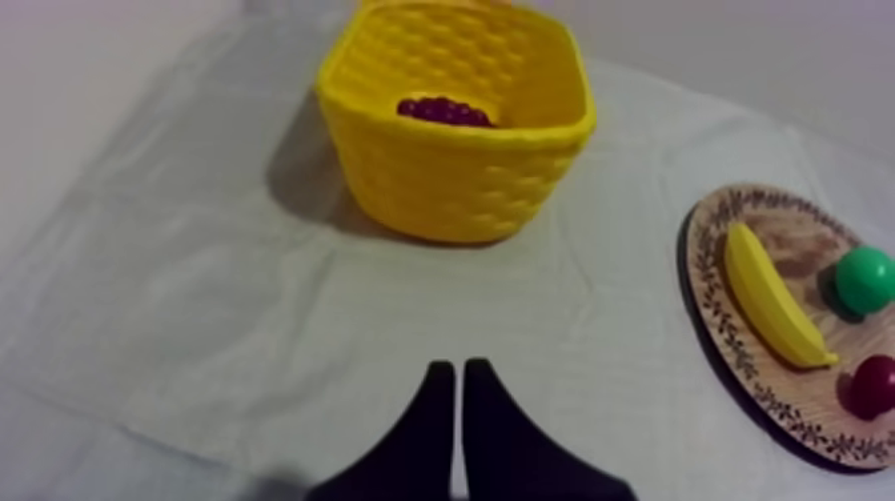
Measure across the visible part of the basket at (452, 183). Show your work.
Actual size: about 17.9 cm
Opposite edges: (326, 121), (594, 121)
Apparent size = 594 - 326 = 268 px
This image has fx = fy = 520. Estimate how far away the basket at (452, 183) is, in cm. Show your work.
Depth = focal length * actual size / apparent size = 520 * 17.9 / 268 = 34.7 cm
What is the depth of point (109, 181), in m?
0.40
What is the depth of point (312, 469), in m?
0.27
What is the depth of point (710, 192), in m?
0.47
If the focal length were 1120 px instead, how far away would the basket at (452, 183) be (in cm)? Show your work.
Depth = focal length * actual size / apparent size = 1120 * 17.9 / 268 = 74.8 cm
